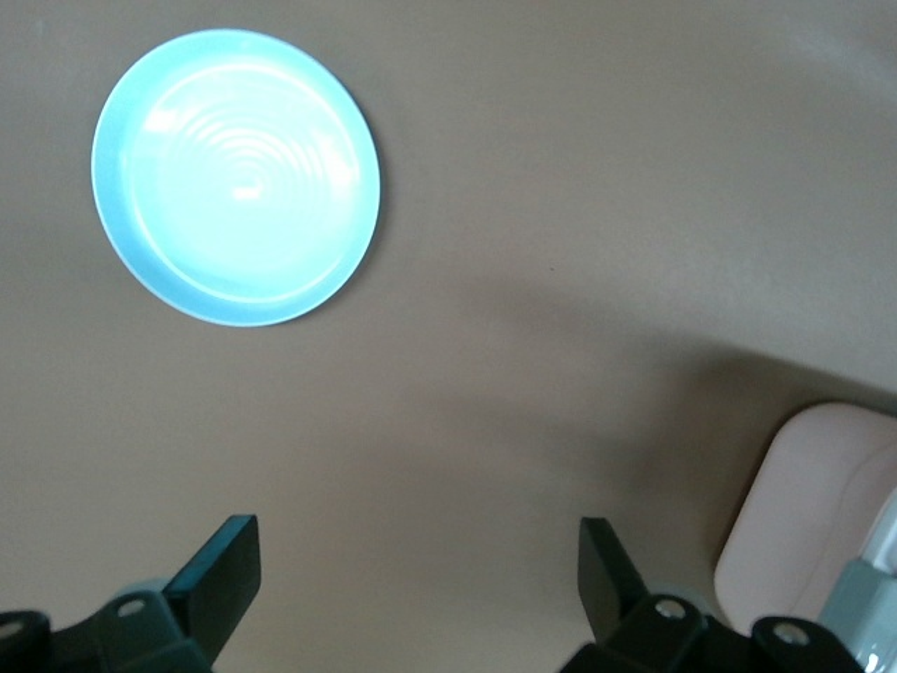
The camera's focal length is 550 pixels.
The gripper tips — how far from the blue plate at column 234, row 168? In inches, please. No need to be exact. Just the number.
12
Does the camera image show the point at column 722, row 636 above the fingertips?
no
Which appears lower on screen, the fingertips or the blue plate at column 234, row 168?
the fingertips
